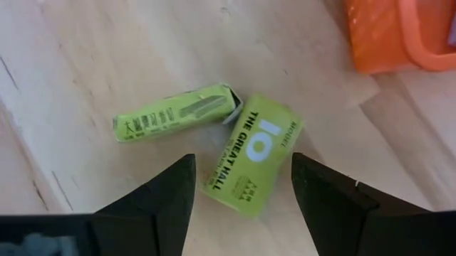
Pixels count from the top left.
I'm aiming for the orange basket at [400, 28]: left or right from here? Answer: Right
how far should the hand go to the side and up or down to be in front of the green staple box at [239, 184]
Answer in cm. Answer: Left: 0.5 centimeters, then down: 0.7 centimeters
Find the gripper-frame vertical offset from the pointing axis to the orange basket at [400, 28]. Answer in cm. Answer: Up: 5.9 centimeters
